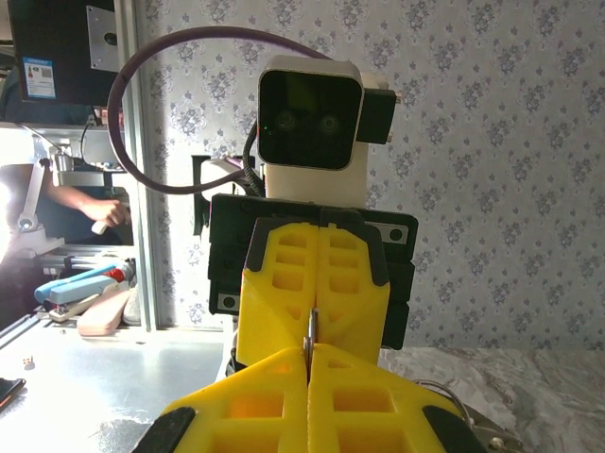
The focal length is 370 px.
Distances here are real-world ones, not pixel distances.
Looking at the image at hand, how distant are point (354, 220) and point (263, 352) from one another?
0.071 meters

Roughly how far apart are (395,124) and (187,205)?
1.404ft

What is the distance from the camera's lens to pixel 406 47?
2.155 ft

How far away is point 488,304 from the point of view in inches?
30.49

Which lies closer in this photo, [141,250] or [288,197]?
[288,197]

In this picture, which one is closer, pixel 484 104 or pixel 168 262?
pixel 484 104

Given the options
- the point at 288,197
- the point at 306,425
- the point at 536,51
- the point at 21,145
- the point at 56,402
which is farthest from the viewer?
the point at 21,145

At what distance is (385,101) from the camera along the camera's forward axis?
157 mm

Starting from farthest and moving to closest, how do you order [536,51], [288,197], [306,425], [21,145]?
[21,145] > [536,51] > [288,197] > [306,425]

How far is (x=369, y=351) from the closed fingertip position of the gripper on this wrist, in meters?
0.034

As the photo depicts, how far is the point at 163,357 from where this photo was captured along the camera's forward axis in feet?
2.215

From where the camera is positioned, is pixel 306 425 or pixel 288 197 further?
pixel 288 197

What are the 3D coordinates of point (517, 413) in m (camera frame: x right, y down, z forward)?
(0.327, 0.287, 0.559)

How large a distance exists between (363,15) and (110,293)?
805mm

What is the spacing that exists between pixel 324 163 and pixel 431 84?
59.7cm

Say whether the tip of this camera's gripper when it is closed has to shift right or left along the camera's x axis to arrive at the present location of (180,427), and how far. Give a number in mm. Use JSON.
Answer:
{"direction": "left", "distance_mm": 21}

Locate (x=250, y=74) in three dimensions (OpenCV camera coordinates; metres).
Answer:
(-0.097, -0.277, 0.666)

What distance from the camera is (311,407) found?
64mm

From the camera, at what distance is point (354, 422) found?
0.060 metres

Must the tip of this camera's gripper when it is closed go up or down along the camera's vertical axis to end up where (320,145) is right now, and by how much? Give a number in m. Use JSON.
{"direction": "up", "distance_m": 0.071}

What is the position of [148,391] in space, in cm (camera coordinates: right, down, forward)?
(-24.7, 26.2, 58.3)

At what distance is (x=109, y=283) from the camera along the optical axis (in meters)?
0.885

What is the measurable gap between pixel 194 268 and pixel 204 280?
3.3cm

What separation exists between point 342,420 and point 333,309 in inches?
2.15

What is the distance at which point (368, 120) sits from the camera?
0.526 feet

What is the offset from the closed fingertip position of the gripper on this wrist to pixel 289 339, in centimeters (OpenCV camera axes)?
(-0.5, -0.3, 1.3)

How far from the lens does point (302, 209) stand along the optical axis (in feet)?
0.569
